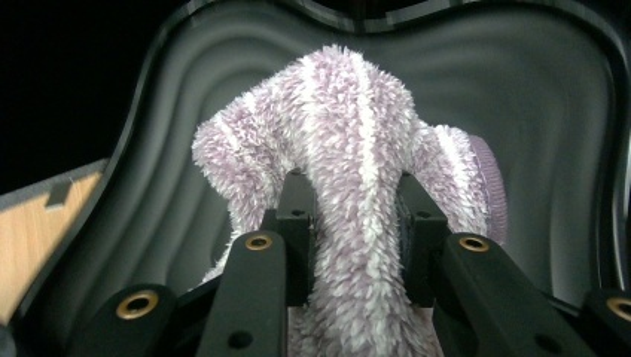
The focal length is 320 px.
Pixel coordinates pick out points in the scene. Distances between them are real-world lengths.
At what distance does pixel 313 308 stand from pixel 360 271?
1.5 centimetres

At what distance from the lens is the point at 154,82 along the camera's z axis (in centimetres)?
21.4

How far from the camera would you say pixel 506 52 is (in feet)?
0.607

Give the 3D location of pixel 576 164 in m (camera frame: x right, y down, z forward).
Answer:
(0.129, -0.007, 0.158)

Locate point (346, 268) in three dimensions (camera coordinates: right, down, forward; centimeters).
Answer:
(0.8, 2.3, 8.2)

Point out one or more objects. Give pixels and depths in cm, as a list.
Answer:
- sock (335, 112): 10.4 cm

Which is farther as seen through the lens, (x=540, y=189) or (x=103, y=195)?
(x=103, y=195)

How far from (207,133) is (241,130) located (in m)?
0.016

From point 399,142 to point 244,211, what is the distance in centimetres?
5.7

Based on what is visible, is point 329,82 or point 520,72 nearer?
point 329,82

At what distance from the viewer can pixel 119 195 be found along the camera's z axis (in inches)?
7.51

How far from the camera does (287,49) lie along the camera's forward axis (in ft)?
0.697

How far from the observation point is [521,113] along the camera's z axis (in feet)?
0.577

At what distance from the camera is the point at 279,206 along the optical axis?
84 millimetres

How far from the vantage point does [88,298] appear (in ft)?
0.568

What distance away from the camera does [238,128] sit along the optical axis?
121mm

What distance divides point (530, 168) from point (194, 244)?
18.5 cm

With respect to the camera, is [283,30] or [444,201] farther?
[283,30]
